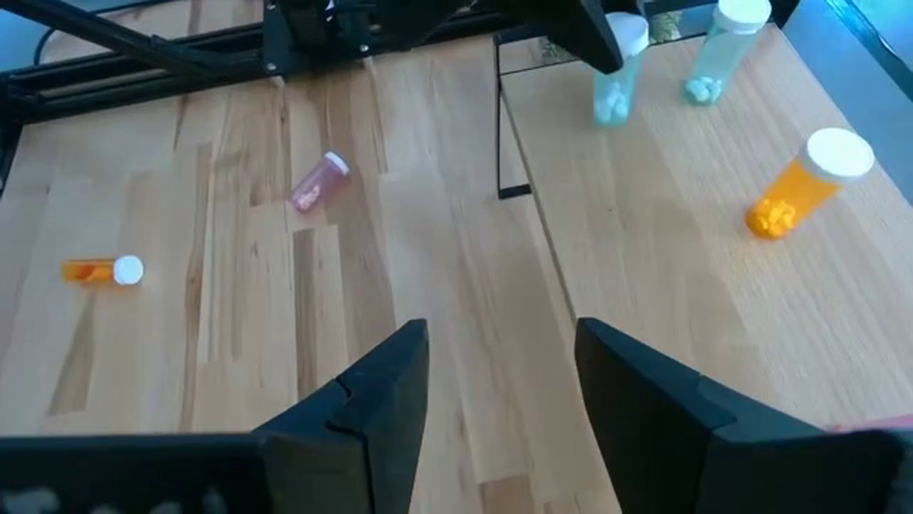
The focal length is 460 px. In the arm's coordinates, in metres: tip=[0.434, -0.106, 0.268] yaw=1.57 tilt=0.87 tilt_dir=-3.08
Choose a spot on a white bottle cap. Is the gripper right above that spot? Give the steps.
White bottle cap: pixel (129, 264)
Going straight down, the gripper lands at: (508, 456)
Offset right in the image ≈ -0.341 m
Offset up in the image ≈ 0.162 m
Image right, in the arm's axes = (cos(yaw), sin(yaw)) = (cos(1.57), sin(1.57)) = (0.001, 1.000)
Image up, in the arm's axes = (-sin(yaw), cos(yaw)) = (-1.000, 0.001)
Move = offset right * image right + offset up * image up = -0.341 * (0.001, 1.000) + 0.162 * (-1.000, 0.001) = (-0.162, -0.341) m
Goal = tip + move = (0.434, -0.106) + (-0.162, -0.341) = (0.272, -0.447) m
Length of the move = sqrt((-0.162)^2 + (-0.341)^2) = 0.378 m
Lined up (within 0.02 m)? 0.378 >= 0.02, so no
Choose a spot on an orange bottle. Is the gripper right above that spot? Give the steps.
Orange bottle: pixel (835, 159)
Going straight down, the gripper lands at: (508, 456)
Offset right in the image ≈ 0.145 m
Offset up in the image ≈ 0.095 m
Image right, in the arm's axes = (cos(yaw), sin(yaw)) = (cos(1.57), sin(1.57)) = (0.001, 1.000)
Image up, in the arm's axes = (-sin(yaw), cos(yaw)) = (-1.000, 0.001)
Move = offset right * image right + offset up * image up = 0.145 * (0.001, 1.000) + 0.095 * (-1.000, 0.001) = (-0.095, 0.145) m
Goal = tip + move = (0.434, -0.106) + (-0.095, 0.145) = (0.339, 0.039) m
Length of the move = sqrt((-0.095)^2 + 0.145^2) = 0.173 m
Lined up (within 0.02 m)? 0.173 >= 0.02, so no
